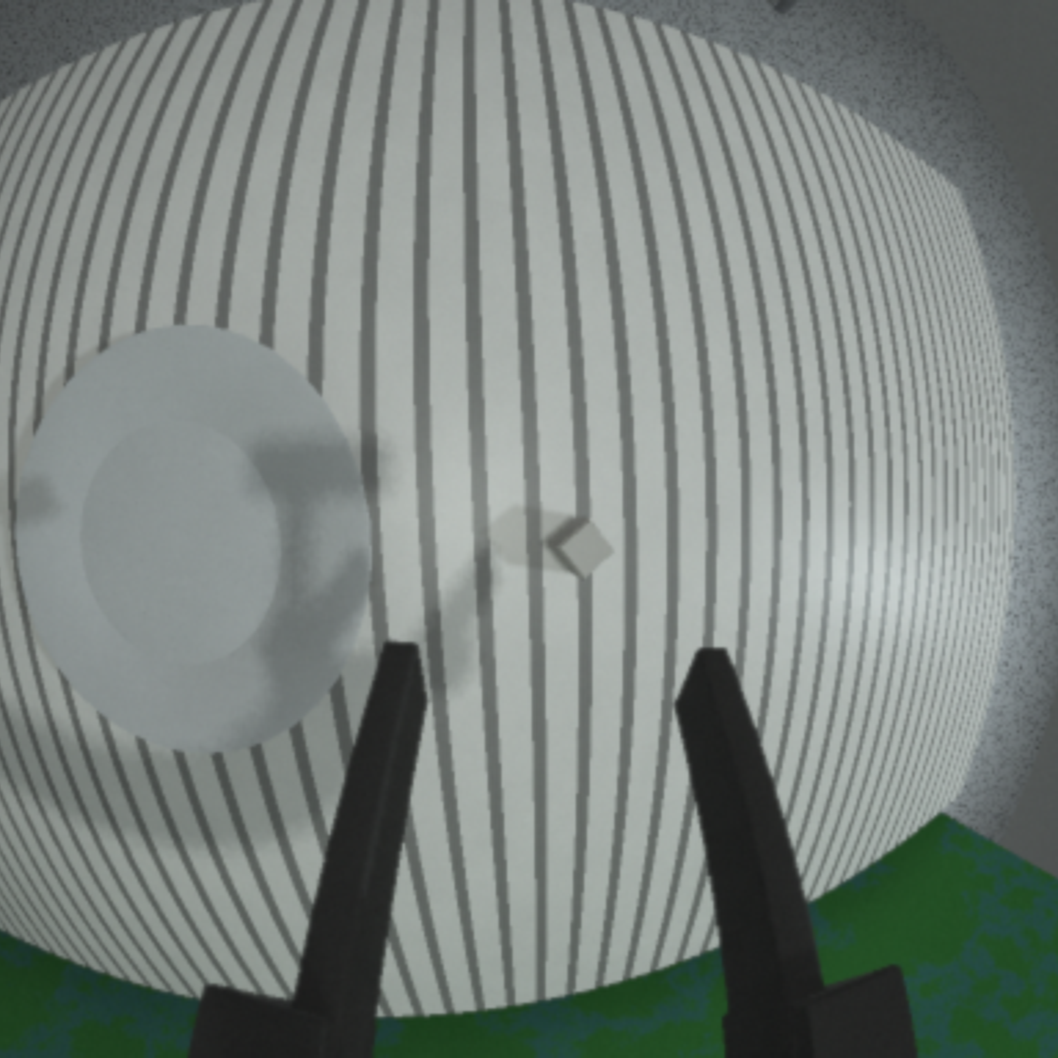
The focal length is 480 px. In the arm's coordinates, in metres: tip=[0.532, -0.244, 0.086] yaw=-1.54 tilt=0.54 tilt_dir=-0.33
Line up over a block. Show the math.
Block: at (579, 546)
Where the gripper would land: (473, 568)
Offset right in the image ≈ 0.054 m
Offset up in the image ≈ 0.015 m
Image right, in the arm's axes = (cos(yaw), sin(yaw)) = (cos(-1.54), sin(-1.54)) = (0.031, -1.000)
Image up, in the arm's axes = (-sin(yaw), cos(yaw)) = (1.000, 0.031)
Move = offset right × image right + offset up × image up = 0.054 × (0.031, -1.000) + 0.015 × (1.000, 0.031) = (0.017, -0.054) m
Target = tip + move = (0.532, -0.244) + (0.017, -0.054) = (0.549, -0.298) m
Length of the move = √(0.017² + (-0.054)²) = 0.057 m
Lined up already (within 0.02 m)? 0.057 ≥ 0.02, so no
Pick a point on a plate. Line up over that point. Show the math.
Plate: at (194, 538)
Where the gripper would land: (473, 568)
Offset right in the image ≈ -0.162 m
Offset up in the image ≈ 0.015 m
Image right, in the arm's axes = (cos(yaw), sin(yaw)) = (cos(-1.54), sin(-1.54)) = (0.031, -1.000)
Image up, in the arm's axes = (-sin(yaw), cos(yaw)) = (1.000, 0.031)
Move = offset right × image right + offset up × image up = -0.162 × (0.031, -1.000) + 0.015 × (1.000, 0.031) = (0.010, 0.162) m
Target = tip + move = (0.532, -0.244) + (0.010, 0.162) = (0.542, -0.082) m
Length of the move = √(0.010² + 0.162²) = 0.162 m
Lined up already (within 0.02 m)? 0.162 ≥ 0.02, so no
